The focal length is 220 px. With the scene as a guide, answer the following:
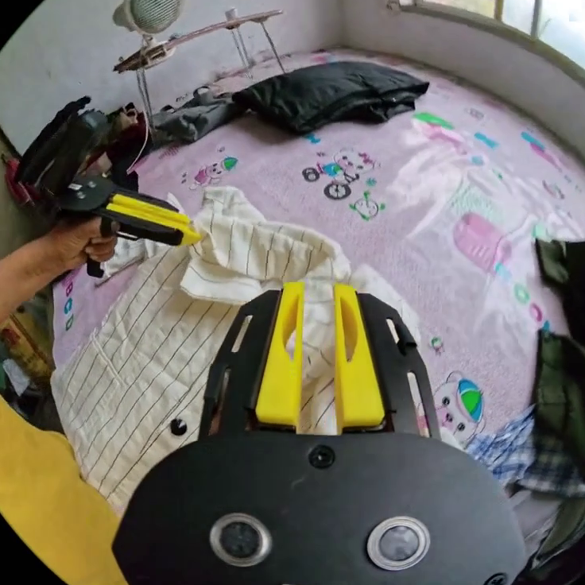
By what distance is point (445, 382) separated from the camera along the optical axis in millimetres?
222

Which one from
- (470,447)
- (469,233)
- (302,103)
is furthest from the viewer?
(302,103)

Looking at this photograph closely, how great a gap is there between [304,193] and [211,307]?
249 millimetres

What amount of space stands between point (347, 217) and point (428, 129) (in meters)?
0.42

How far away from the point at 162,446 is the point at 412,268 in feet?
1.40

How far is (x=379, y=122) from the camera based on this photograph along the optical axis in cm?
45.2

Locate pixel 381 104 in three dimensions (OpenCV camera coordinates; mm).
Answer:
(231, -515, 445)

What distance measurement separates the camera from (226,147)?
19.39 inches

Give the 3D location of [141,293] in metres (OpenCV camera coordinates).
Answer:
(-0.251, 0.004, 0.325)

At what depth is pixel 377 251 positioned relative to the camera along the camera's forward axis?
30.7 centimetres

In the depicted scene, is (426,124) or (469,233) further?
(426,124)

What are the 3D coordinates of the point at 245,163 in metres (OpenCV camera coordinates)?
(-0.112, -0.285, 0.445)

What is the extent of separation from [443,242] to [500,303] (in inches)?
5.20

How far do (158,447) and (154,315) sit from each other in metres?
0.19

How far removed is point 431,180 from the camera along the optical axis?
347mm

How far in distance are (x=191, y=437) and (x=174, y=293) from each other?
0.21 m

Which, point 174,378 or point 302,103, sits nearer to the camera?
point 174,378

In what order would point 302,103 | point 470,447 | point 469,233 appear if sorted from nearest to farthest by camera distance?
point 470,447 < point 469,233 < point 302,103

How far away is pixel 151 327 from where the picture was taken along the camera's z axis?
1.011ft

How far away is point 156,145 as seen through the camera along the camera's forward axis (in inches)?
23.45

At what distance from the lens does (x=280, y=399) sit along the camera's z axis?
0.07 metres

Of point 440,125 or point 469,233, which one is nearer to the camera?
point 469,233

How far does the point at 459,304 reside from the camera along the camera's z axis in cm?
25.5
